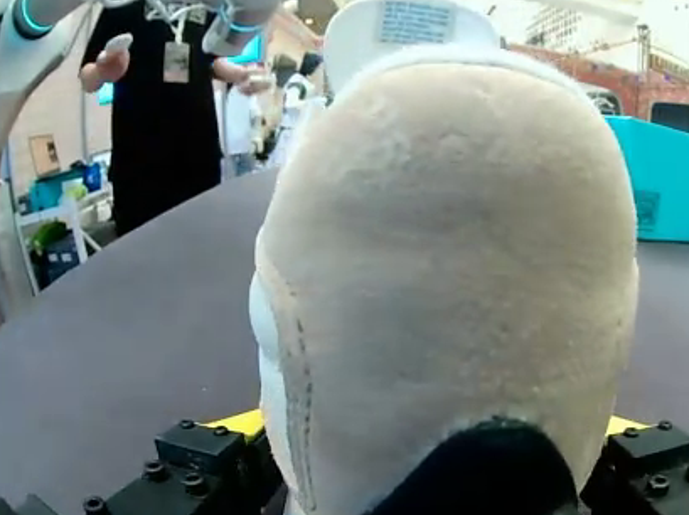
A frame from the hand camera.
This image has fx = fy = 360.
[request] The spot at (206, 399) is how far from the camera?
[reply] 15.2 centimeters
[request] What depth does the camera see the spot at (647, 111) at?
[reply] 418.3 centimeters
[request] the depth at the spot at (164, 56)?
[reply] 79.3 centimeters
